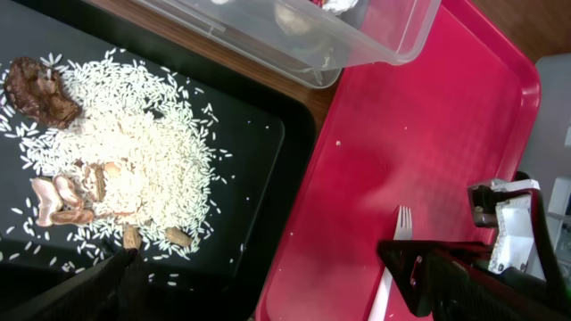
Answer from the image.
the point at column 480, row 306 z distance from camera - 6.9 cm
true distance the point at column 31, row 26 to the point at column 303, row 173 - 20.5 cm
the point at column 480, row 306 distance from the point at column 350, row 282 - 25.9 cm
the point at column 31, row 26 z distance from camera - 18.2 cm
